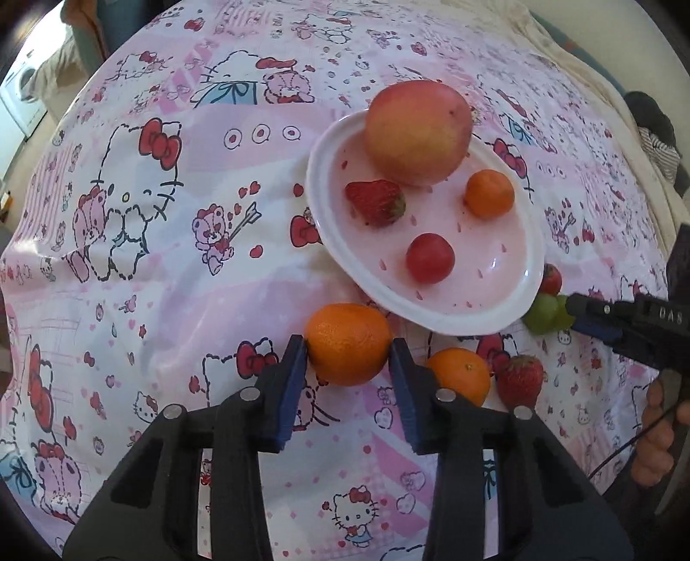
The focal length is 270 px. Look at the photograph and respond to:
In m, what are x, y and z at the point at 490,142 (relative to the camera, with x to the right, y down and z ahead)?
(0.150, -0.140, 0.221)

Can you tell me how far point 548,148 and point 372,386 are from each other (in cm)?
36.0

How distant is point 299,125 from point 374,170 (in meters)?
0.068

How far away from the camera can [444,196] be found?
20.5cm

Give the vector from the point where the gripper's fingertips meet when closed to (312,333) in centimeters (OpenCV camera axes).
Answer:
(-1.5, -0.9, -1.3)

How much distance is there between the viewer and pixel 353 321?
0.116 m

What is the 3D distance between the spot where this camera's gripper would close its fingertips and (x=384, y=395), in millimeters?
42

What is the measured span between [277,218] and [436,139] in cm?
11.1

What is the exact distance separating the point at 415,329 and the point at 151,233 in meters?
0.182

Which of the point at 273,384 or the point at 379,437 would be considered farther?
the point at 379,437

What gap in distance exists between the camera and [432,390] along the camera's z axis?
3.17 inches

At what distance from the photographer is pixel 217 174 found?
0.162 metres

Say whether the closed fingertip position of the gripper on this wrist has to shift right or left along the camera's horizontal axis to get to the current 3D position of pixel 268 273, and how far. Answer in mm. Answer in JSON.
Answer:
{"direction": "left", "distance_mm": 44}

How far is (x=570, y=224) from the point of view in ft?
0.713

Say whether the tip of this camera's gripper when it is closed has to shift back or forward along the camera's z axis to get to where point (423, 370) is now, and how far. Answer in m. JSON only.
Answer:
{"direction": "back", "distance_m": 0.039}

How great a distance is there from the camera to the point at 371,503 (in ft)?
0.333

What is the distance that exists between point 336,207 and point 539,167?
0.831ft

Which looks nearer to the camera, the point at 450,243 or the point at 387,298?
the point at 387,298

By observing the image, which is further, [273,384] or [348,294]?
[348,294]

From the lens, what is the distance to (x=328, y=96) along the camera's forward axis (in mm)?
194

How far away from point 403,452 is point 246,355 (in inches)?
3.96

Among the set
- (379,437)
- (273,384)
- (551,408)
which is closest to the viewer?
(273,384)

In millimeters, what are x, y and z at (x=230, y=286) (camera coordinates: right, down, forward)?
(-66, 5, 141)

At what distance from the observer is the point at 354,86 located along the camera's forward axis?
21.2 centimetres

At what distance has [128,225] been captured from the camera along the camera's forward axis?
0.437ft

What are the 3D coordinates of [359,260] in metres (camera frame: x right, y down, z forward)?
(0.007, -0.010, 0.156)

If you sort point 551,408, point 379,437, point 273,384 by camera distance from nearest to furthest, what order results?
1. point 273,384
2. point 379,437
3. point 551,408
